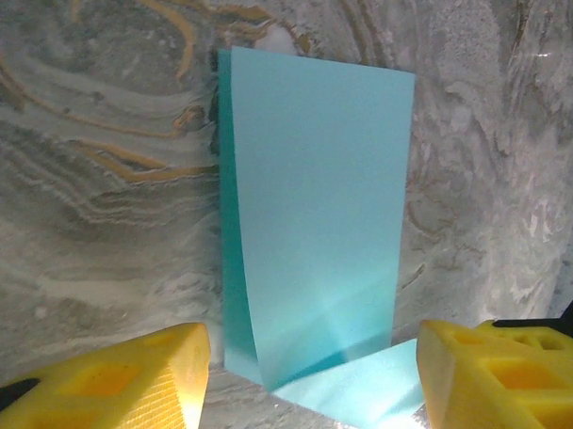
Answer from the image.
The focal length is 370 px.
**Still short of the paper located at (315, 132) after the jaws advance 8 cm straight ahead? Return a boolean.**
false

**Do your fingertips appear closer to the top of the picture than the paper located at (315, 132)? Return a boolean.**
false

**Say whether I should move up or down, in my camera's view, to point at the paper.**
up

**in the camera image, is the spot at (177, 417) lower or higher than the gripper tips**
lower

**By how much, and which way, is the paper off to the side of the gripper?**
0.1 cm right

